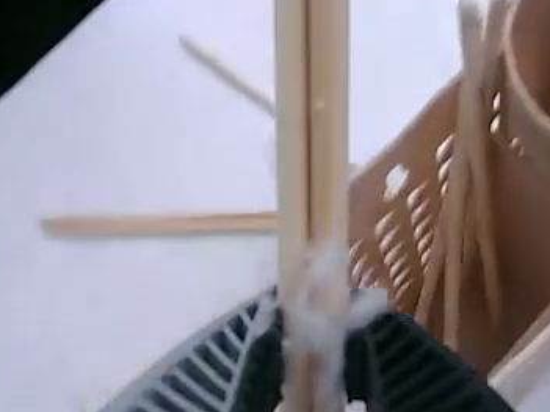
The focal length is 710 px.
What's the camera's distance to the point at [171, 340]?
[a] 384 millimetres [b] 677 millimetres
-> a
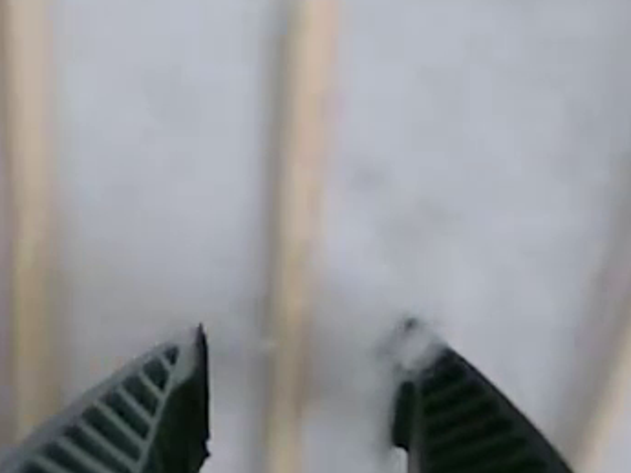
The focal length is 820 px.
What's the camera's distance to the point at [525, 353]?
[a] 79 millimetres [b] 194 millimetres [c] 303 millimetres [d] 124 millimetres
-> d
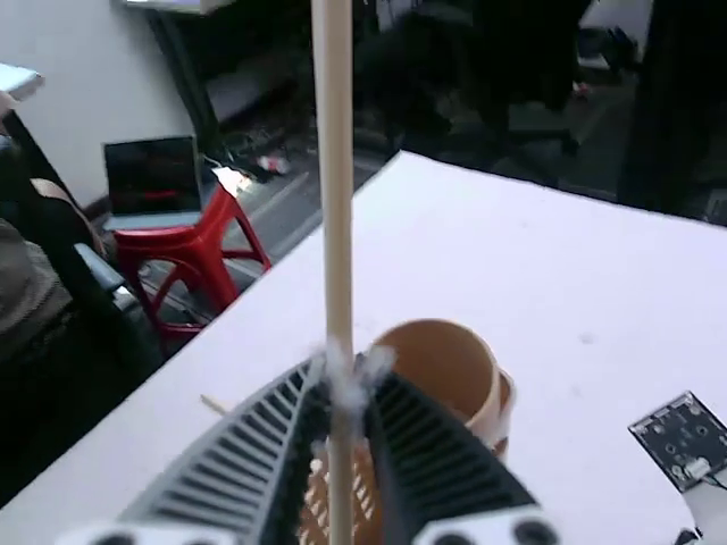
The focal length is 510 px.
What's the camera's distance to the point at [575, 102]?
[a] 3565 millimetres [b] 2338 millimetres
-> b
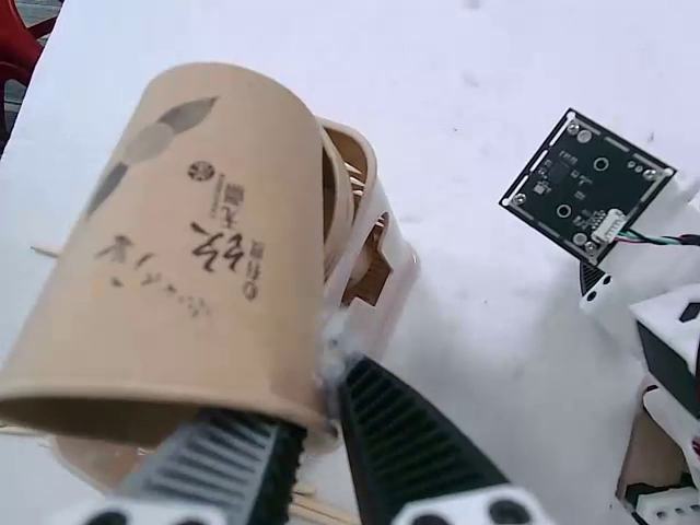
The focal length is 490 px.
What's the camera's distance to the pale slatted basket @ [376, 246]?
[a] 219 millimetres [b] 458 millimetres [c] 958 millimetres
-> a
